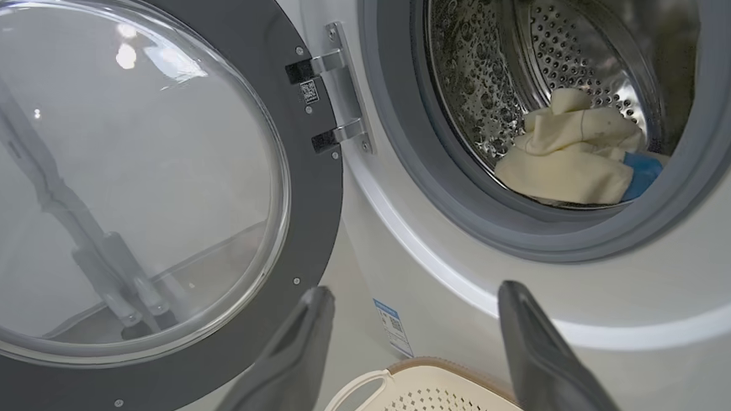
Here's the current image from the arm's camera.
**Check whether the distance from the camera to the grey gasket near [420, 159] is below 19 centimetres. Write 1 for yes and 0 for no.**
0

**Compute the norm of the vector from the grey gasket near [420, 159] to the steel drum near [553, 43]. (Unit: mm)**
about 303 millimetres

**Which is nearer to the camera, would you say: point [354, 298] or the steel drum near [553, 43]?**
the steel drum near [553, 43]

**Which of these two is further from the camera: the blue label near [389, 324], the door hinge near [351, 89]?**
the blue label

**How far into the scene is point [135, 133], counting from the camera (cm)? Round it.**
about 42 centimetres

